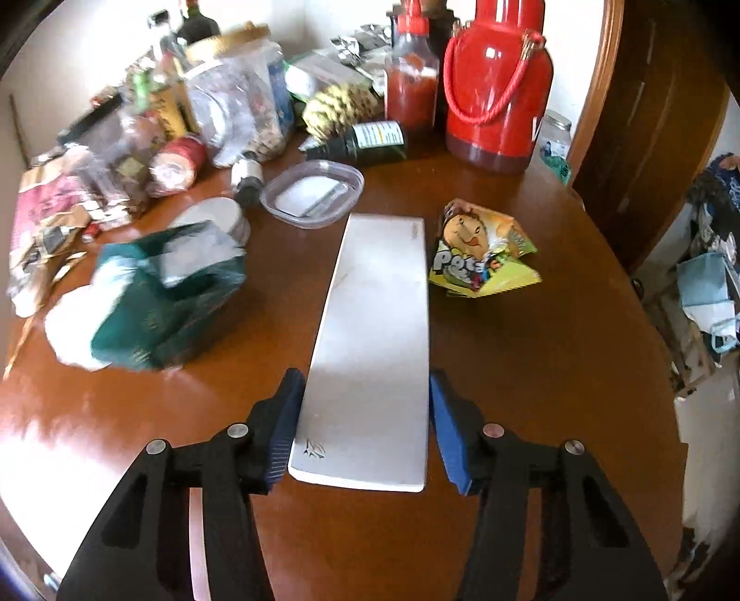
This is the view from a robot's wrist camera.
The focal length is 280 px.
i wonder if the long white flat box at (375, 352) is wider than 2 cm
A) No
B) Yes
B) Yes
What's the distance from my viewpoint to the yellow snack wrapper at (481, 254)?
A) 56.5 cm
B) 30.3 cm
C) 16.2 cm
C) 16.2 cm
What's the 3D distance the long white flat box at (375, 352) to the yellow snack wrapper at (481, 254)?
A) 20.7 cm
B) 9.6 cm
B) 9.6 cm
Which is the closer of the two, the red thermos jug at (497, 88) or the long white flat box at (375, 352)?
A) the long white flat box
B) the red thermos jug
A) the long white flat box
